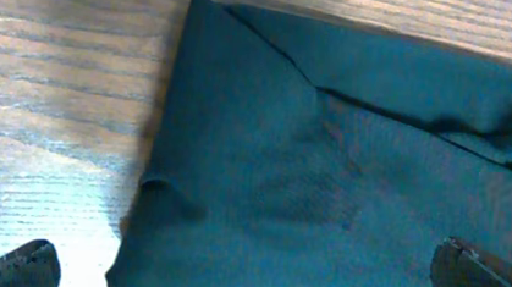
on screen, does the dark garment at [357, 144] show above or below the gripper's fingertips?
above
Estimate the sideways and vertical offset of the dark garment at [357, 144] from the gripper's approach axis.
0.064 m right and 0.042 m down
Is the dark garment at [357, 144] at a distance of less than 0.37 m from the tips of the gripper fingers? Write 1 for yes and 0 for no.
1
